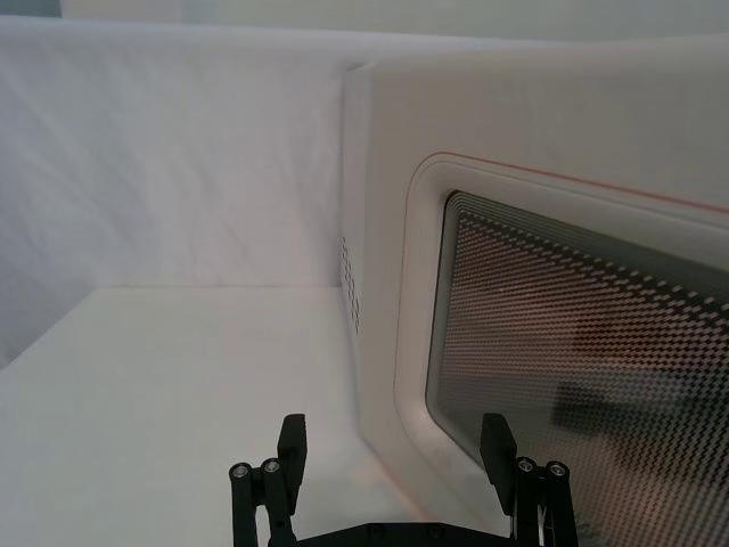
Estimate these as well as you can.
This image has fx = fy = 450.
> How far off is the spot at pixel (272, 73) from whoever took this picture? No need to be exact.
475 mm
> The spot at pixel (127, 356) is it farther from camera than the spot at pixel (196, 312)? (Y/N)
N
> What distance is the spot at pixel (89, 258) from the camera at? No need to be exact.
538 mm
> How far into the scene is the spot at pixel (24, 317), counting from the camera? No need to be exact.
560 mm
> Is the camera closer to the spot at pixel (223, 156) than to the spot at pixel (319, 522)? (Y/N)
N
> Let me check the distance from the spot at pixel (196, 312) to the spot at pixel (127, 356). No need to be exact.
99 mm
